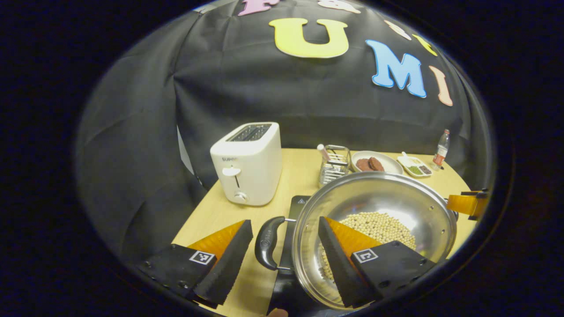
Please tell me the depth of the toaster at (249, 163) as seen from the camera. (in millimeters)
I'd say 270 mm.
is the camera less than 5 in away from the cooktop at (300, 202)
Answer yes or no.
No.
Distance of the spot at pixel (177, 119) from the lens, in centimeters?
That's 55.0 cm.
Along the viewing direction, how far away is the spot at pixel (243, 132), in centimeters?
Depth: 36.1 cm.
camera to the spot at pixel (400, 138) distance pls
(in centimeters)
Around 50.5 cm.
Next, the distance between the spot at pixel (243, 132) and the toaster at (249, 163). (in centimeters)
Close to 13.4 cm.
